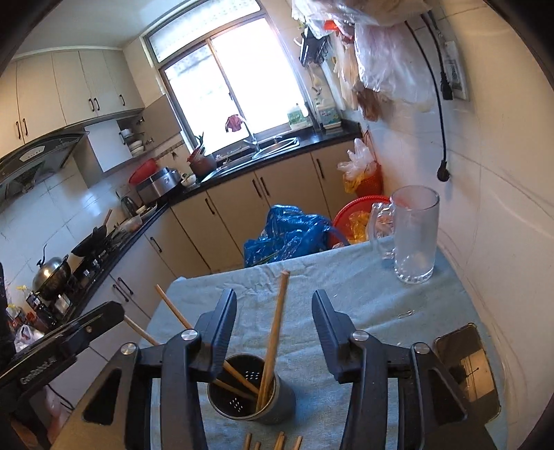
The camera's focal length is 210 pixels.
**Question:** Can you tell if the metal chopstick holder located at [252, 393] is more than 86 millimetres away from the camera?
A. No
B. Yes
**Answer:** B

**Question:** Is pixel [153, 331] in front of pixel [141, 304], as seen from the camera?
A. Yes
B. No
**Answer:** A

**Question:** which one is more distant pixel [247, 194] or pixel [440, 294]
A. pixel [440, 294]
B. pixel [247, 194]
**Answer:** B

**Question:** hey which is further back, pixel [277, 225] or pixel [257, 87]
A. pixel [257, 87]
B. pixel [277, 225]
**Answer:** A

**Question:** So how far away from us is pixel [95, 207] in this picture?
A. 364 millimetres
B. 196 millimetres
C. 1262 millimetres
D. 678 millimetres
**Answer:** C

